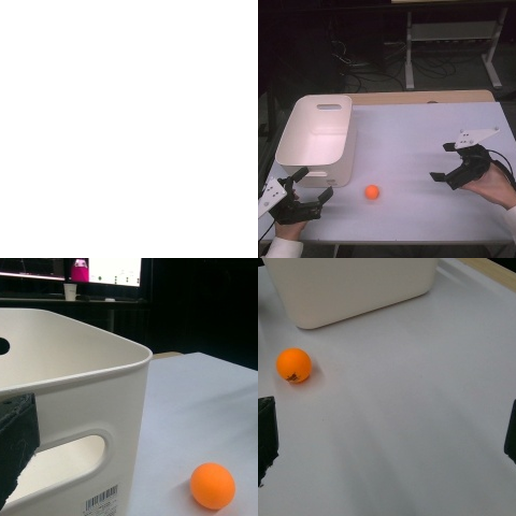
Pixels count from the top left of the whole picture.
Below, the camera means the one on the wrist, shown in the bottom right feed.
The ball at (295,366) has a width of 1.5 inches.
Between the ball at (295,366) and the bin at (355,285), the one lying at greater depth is the bin.
